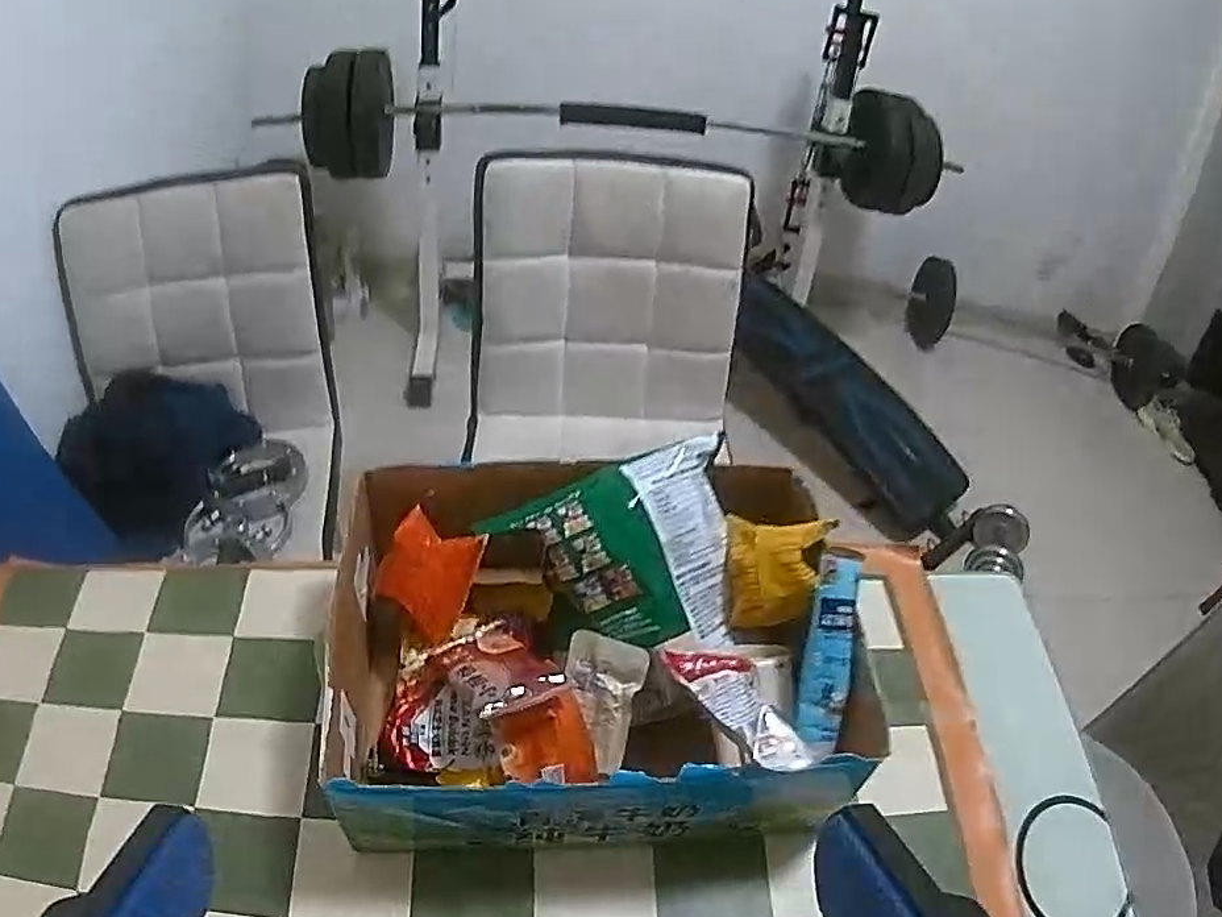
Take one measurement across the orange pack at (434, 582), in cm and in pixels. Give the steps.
True size ≈ 6.7 cm
Endpoints: (383, 556), (467, 599)
Size in pixels = sqrt((467 - 383)^2 + (599 - 556)^2) = 94 px
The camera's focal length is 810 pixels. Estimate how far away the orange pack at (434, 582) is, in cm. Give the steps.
Distance from the camera = focal length * true size / size in pixels = 810 * 6.7 / 94 = 57.7 cm
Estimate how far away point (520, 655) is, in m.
0.512
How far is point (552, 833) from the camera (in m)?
0.475
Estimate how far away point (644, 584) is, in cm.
51.4
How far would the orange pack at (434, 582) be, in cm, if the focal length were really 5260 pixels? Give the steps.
Distance from the camera = focal length * true size / size in pixels = 5260 * 6.7 / 94 = 374.9 cm
